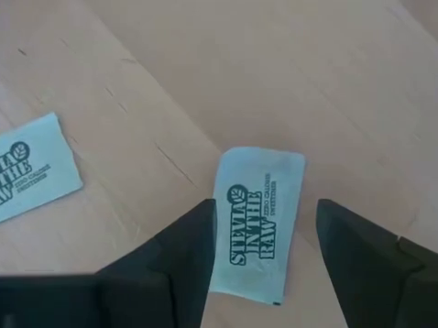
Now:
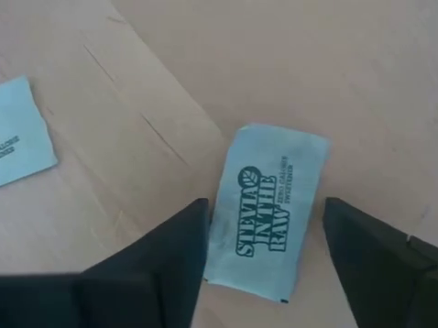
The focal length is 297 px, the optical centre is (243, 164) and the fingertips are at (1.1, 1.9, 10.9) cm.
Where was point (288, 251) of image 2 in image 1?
[277, 258]
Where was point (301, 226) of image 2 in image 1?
[286, 236]
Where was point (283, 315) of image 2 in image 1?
[277, 317]
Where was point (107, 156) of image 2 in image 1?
[124, 179]
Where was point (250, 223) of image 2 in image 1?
[241, 234]
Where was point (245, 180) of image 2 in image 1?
[233, 197]
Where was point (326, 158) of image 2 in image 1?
[304, 175]
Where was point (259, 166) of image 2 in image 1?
[246, 183]
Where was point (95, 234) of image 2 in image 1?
[116, 246]
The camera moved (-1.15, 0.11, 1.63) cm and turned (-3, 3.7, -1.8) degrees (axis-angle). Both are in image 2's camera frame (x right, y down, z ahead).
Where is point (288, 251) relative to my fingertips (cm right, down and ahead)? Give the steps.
Match in image 1: (277, 258)
Lens distortion: small
Without the rotation = (277, 258) rotated by (3, -3.7, 1.8) degrees = (255, 241)
Parallax in x = 255 - 288 = -33 px
Pixels from centre = 255 - 243 = 12 px
Depth = (focal length × move right - pixels from centre × move ahead) / parallax = (297 × (-1.15) - 12 × 1.63) / (-33) = (-341.55 - 19.56) / (-33) = -361.11 / (-33) = 10.9 cm
Right of the camera = (x - centre x) × depth / focal length = (288 - 243) × 10.9 / 297 = 1.7 cm
Down from the camera = (y - centre y) × depth / focal length = (251 - 164) × 10.9 / 297 = 3.2 cm
Offset = (right, down, depth) - fingertips = (1.7, 3.2, 10.9) - (1.1, 1.9, 10.9) = (0.6, 1.3, 0.0) cm
Would the fingertips close on that exact spot? maybe
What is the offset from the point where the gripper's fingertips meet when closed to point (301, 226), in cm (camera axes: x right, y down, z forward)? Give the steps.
Match in image 1: (286, 236)
Lens distortion: small
Without the rotation = (286, 236) rotated by (3, -3.7, 1.8) degrees = (264, 220)
Parallax in x = 264 - 301 = -37 px
Pixels from centre = 264 - 243 = 21 px
Depth = (focal length × move right - pixels from centre × move ahead) / parallax = (297 × (-1.15) - 21 × 1.63) / (-37) = (-341.55 - 34.23) / (-37) = -375.78 / (-37) = 10.2 cm
Right of the camera = (x - centre x) × depth / focal length = (301 - 243) × 10.2 / 297 = 2.0 cm
Down from the camera = (y - centre y) × depth / focal length = (226 - 164) × 10.2 / 297 = 2.1 cm
Offset = (right, down, depth) - fingertips = (2.0, 2.1, 10.2) - (1.1, 1.9, 10.9) = (0.9, 0.2, -0.7) cm
Would the fingertips close on that exact spot? yes
